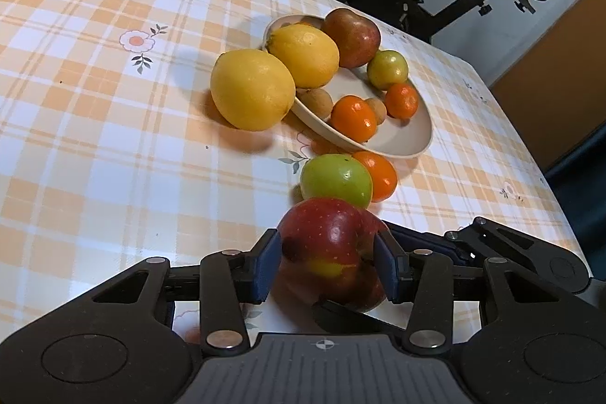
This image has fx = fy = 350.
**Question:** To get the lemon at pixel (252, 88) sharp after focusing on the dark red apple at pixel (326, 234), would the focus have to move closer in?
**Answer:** no

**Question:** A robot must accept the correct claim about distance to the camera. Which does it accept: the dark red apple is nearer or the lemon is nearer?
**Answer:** the dark red apple is nearer

